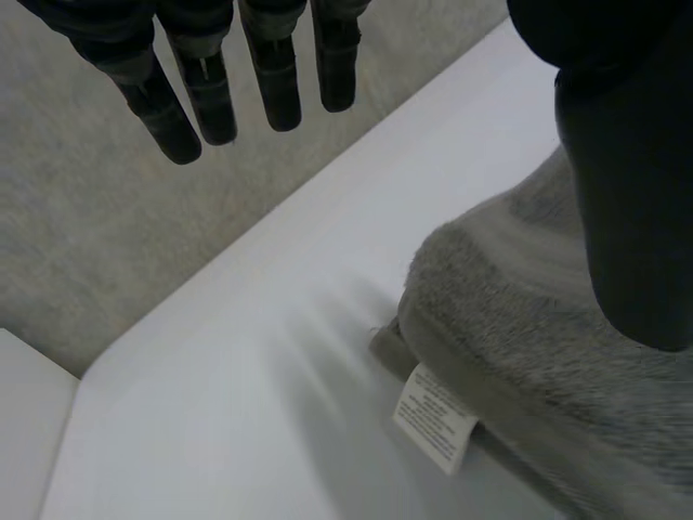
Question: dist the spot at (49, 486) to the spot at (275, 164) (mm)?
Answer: Just about 431 millimetres.

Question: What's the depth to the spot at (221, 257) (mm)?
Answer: Close to 575 millimetres.

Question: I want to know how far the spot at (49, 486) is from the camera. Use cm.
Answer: 38.0 centimetres.

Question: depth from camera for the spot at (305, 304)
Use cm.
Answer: The spot at (305, 304) sits about 36.0 centimetres away.

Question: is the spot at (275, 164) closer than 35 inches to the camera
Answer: yes

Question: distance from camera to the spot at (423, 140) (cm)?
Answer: 48.0 centimetres, roughly.

